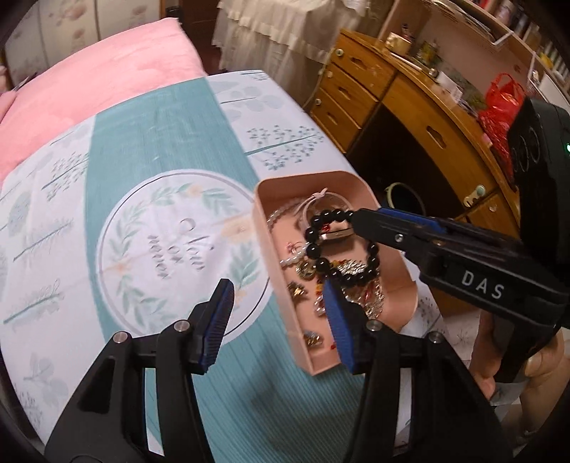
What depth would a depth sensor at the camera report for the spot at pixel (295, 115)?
13.4 inches

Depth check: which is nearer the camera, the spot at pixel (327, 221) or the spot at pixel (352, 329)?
The spot at pixel (352, 329)

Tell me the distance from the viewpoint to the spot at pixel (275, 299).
8.2 inches

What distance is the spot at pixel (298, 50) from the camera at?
31.7 inches

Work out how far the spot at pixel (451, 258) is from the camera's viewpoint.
2.7 inches

